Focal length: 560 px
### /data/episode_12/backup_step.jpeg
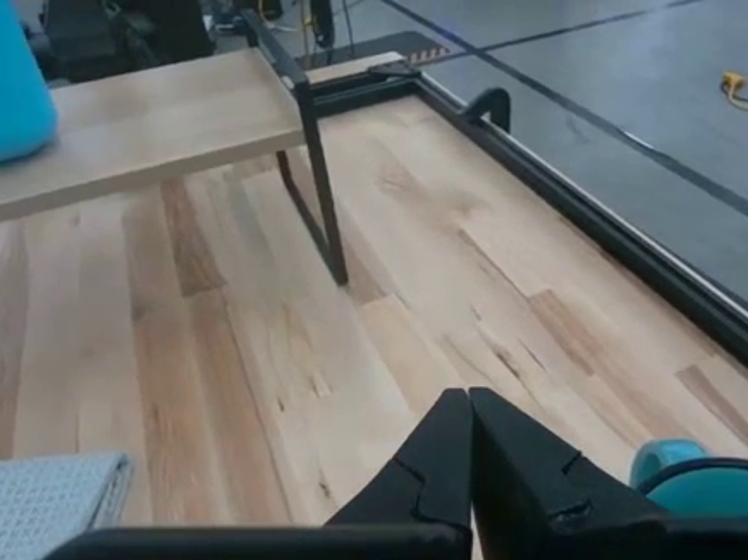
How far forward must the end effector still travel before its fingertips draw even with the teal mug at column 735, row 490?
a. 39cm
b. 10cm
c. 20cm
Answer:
b
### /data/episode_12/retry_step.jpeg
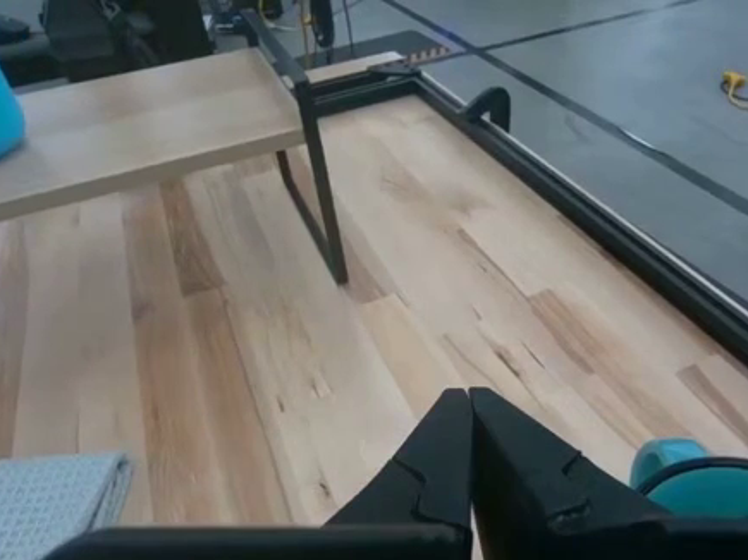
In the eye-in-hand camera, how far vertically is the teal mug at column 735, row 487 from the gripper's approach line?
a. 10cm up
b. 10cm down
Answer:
b
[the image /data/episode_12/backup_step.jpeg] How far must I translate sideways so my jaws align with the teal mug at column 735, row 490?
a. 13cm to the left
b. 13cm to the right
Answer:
b
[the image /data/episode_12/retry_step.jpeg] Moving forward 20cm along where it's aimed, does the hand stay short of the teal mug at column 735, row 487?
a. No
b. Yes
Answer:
a
